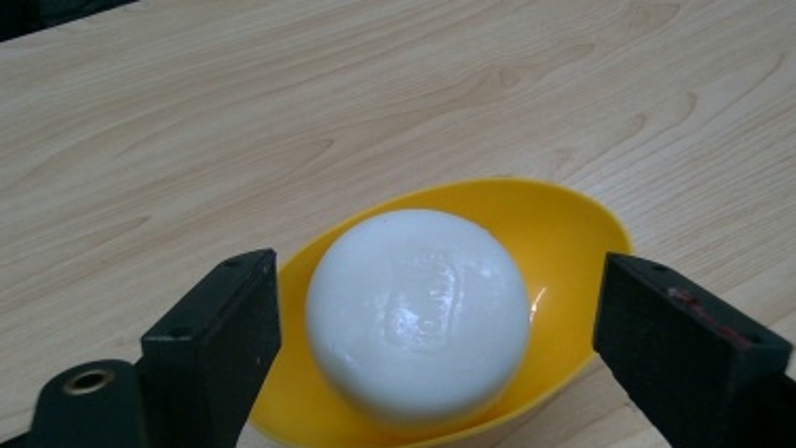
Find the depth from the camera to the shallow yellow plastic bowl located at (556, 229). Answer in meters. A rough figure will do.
roughly 0.16 meters
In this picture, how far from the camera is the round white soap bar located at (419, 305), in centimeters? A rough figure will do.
roughly 13 centimeters
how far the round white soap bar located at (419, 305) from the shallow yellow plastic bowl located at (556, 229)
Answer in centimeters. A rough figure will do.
roughly 6 centimeters
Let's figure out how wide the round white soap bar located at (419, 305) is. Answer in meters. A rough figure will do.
roughly 0.06 meters
